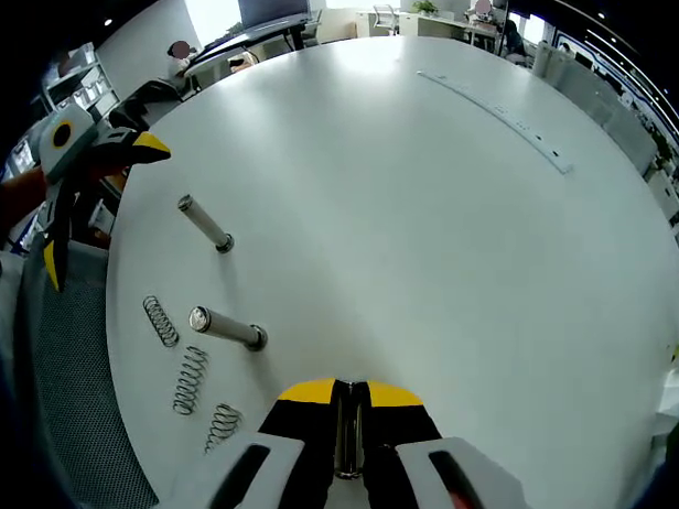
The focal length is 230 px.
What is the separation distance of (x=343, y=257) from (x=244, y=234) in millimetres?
84

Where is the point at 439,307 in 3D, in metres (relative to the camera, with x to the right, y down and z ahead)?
(0.062, 0.033, 0.133)

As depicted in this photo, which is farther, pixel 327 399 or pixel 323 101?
pixel 323 101

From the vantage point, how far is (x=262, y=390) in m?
0.122

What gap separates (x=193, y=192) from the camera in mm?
218

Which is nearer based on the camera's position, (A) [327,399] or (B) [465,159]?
(A) [327,399]

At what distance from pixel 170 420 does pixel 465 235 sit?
0.272m

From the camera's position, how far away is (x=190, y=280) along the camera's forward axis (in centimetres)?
16.6

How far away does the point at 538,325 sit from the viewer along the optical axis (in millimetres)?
115

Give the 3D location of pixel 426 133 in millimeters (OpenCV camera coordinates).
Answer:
(90, -130, 213)

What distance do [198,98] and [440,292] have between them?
0.667 meters

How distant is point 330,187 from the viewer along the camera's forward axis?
188 mm

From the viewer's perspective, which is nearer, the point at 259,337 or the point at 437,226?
the point at 259,337

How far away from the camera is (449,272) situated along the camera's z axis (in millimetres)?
143

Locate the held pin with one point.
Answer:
(343, 428)

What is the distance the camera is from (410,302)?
137 mm

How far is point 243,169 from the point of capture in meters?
0.220
